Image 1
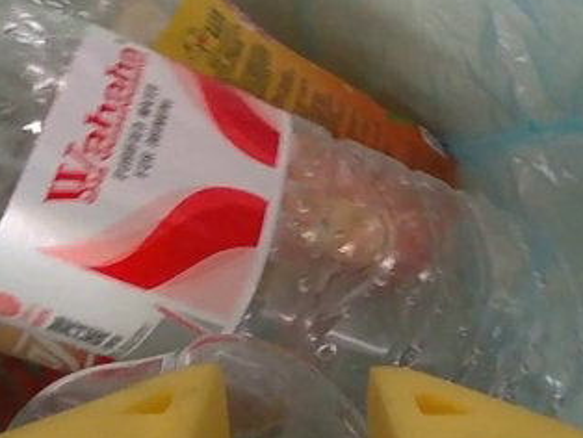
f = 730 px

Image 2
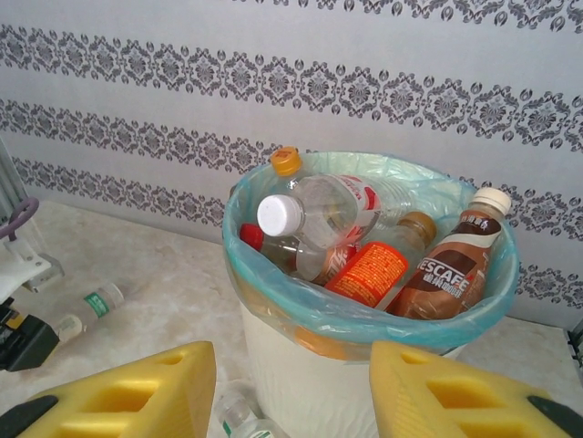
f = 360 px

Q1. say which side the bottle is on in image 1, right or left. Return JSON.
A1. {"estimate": "left"}

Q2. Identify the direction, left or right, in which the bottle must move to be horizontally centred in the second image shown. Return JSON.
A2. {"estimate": "left"}

